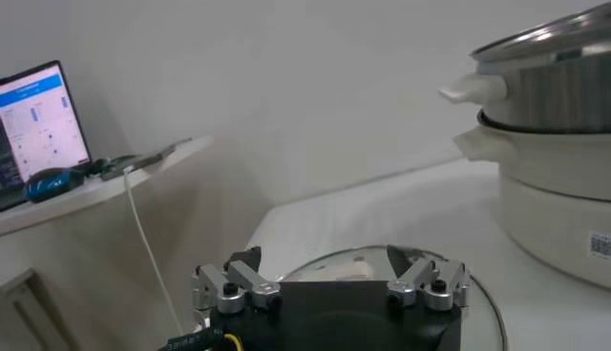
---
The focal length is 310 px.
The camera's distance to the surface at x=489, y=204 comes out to 0.457 m.
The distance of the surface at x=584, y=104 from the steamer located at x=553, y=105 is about 0.020 m.
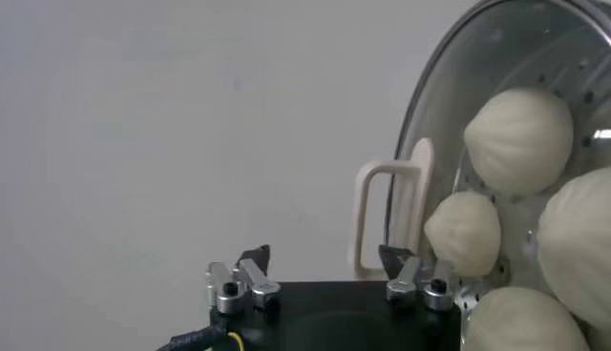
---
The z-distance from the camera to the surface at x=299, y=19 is 0.533 m.
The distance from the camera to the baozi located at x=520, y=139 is 0.212 m.
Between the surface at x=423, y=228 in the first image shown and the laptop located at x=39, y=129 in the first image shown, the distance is 0.814 m.
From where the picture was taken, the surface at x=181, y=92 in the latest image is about 0.542 m away.
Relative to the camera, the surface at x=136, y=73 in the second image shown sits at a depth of 0.539 m.
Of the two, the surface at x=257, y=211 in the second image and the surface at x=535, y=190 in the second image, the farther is the surface at x=257, y=211 in the second image.
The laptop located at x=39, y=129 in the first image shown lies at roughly 0.682 m from the camera.
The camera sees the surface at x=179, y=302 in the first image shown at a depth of 0.901 m.
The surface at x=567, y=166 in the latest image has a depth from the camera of 0.209 m.
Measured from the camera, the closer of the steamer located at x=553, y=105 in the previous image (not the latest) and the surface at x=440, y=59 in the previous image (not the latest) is the steamer located at x=553, y=105 in the previous image (not the latest).
